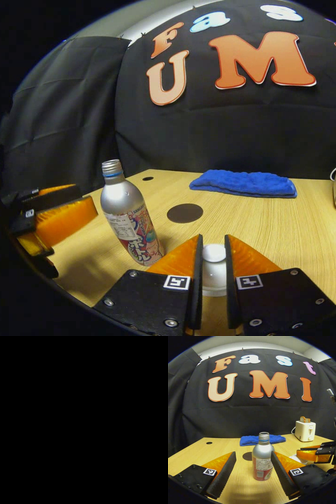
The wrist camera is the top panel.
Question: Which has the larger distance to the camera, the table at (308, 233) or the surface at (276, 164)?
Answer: The surface at (276, 164).

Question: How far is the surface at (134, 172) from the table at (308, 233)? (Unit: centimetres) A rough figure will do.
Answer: Roughly 102 centimetres.

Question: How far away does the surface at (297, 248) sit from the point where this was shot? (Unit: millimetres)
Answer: Roughly 148 millimetres.

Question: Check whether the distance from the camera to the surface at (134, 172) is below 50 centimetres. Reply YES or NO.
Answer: NO.

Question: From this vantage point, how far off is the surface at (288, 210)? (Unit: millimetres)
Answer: Roughly 267 millimetres.

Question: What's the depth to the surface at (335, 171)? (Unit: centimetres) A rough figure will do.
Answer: Roughly 27 centimetres.

